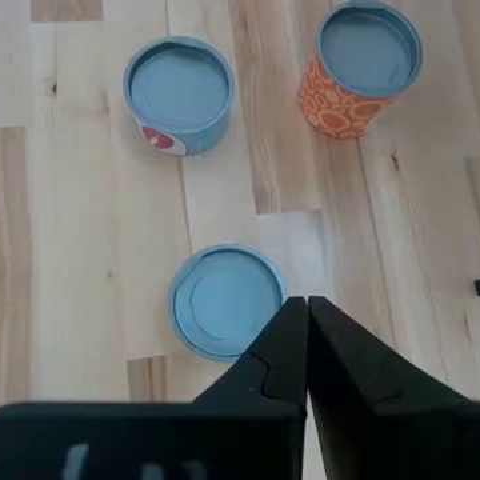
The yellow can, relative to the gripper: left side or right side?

left

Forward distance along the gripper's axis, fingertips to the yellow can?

~122 mm

